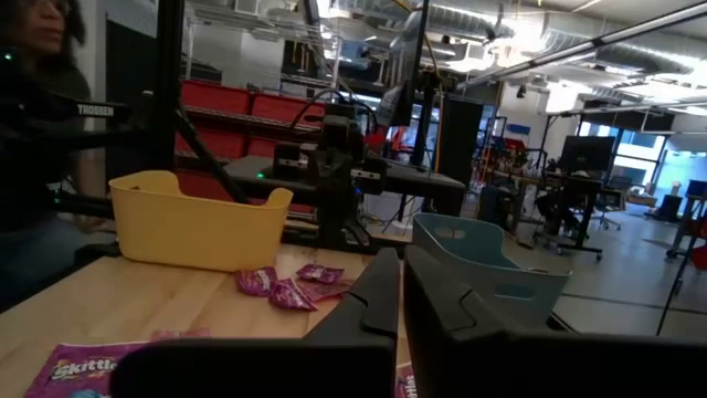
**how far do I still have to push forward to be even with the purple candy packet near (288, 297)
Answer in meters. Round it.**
Roughly 0.33 m.

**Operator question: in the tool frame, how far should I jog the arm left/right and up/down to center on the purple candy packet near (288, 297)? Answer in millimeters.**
Left: 108 mm, down: 248 mm.

